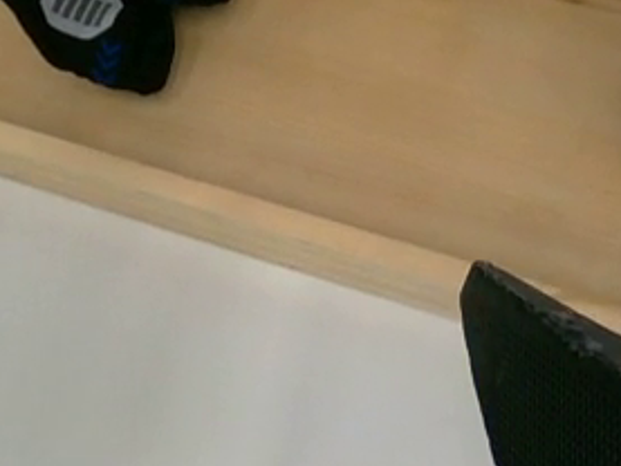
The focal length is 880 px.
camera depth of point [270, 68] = 54 centimetres
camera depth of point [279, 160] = 52 centimetres
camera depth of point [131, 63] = 51 centimetres
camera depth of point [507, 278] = 14 centimetres
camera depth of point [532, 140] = 53 centimetres
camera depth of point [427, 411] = 48 centimetres
